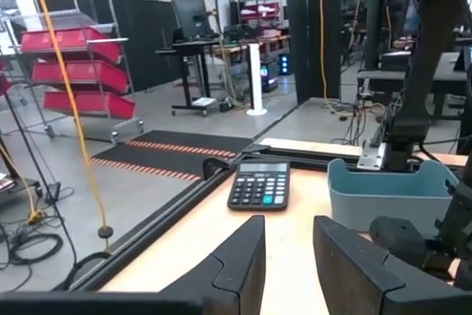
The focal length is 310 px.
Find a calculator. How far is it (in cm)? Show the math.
Location: (260, 186)
Endpoints: (233, 186), (288, 186)
Span in pixels = 288 − 233 = 55 px
True span ≈ 11.5 cm
Depth = focal length × true span / span in pixels = 310 × 11.5 / 55 = 64.8 cm
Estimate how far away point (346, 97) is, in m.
4.907
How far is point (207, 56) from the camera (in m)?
5.393
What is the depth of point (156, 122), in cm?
450.6
